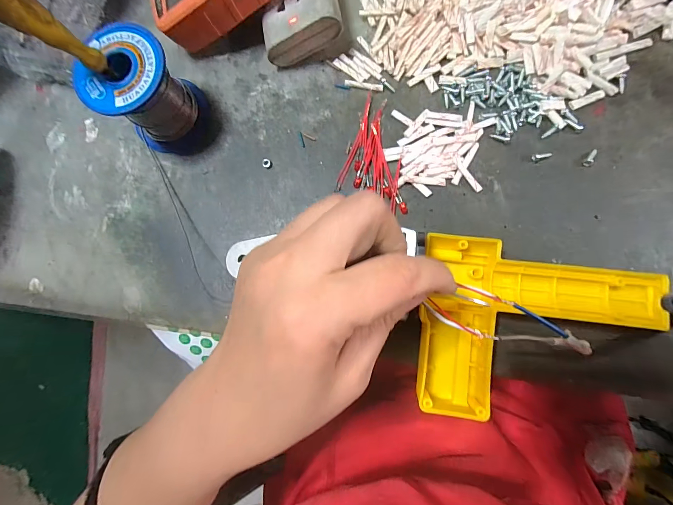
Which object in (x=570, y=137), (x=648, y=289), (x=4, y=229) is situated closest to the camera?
(x=648, y=289)

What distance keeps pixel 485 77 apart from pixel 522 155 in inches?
2.62

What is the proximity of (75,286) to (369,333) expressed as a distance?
26.2 cm

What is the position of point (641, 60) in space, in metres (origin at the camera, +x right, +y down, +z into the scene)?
(0.228, -0.143, 0.232)

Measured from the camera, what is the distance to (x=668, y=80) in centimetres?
22.9

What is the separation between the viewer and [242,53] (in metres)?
0.27

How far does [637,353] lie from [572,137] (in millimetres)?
160

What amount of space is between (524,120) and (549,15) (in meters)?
0.08

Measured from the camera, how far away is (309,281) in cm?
11.2

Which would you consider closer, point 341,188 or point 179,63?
point 341,188

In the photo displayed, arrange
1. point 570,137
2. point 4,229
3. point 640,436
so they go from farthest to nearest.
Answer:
1. point 640,436
2. point 4,229
3. point 570,137

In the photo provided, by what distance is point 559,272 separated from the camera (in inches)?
7.99

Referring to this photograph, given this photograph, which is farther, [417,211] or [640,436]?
[640,436]

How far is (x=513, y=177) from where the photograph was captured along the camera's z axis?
0.23m

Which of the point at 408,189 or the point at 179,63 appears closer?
the point at 408,189

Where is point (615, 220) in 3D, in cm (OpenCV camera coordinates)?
(19.9, -2.3, 22.2)

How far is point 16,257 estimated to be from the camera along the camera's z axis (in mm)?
267

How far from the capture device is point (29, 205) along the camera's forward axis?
0.878ft

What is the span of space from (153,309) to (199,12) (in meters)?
0.23

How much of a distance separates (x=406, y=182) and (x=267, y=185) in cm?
11.1

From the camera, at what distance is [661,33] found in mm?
231

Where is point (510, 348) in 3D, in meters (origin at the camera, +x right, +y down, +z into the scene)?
(0.122, 0.067, 0.219)

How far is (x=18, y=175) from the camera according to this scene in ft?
0.89
